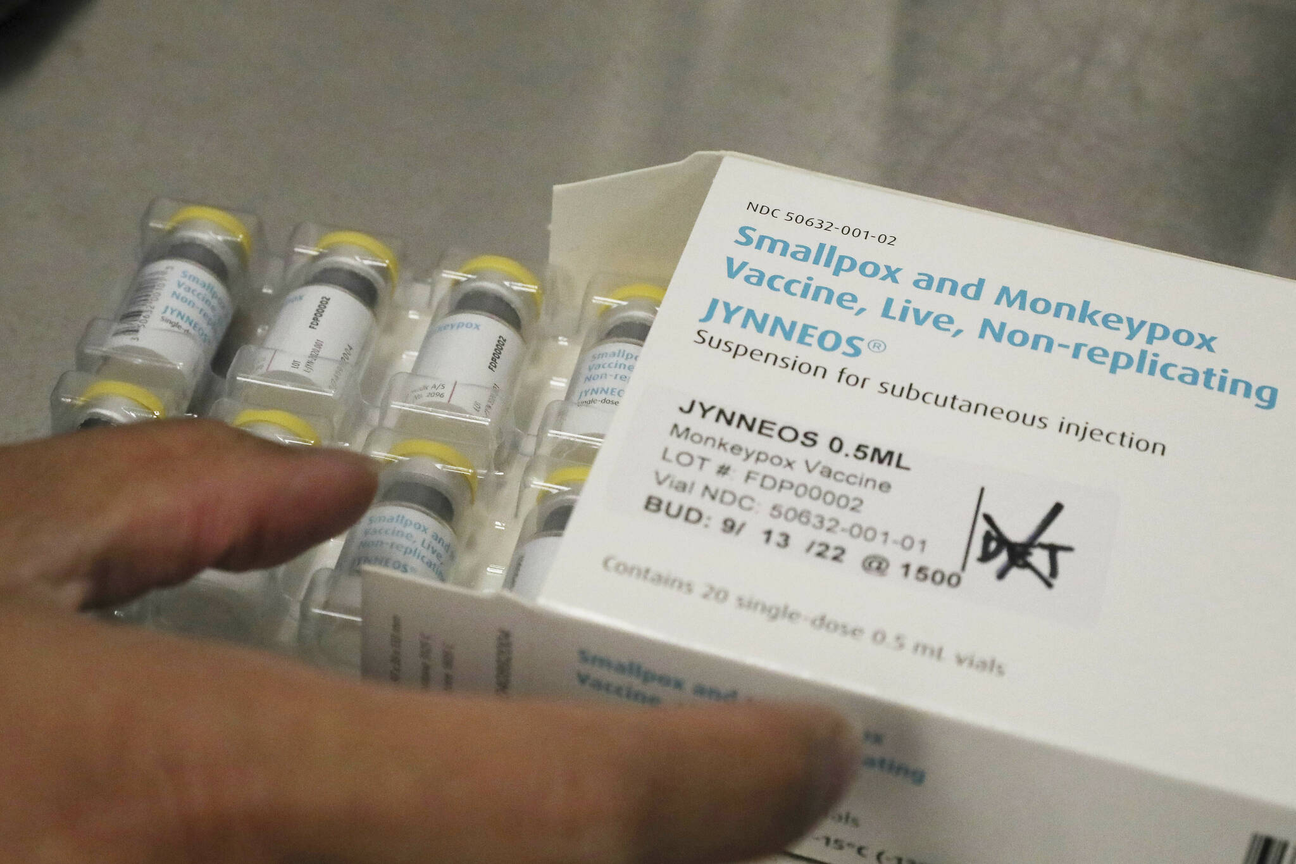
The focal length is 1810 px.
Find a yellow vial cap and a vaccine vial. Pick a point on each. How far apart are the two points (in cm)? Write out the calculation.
Yellow vial cap: pixel (438, 457), depth ≈ 25.9 cm
Vaccine vial: pixel (171, 318), depth ≈ 27.8 cm
Gap in the image plane ≈ 4.8 cm
Depth gap = 27.8 − 25.9 = 1.9 cm
Straight-line distance = √(gap in the image plane² + depth gap²) = √(4.8² + 1.9²) = 5.2 cm
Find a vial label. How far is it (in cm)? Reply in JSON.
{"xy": [174, 314], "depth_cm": 27.9}
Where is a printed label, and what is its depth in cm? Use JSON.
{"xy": [867, 508], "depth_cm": 22.3}
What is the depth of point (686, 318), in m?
0.235
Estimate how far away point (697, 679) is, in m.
0.216
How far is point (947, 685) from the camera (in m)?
0.213
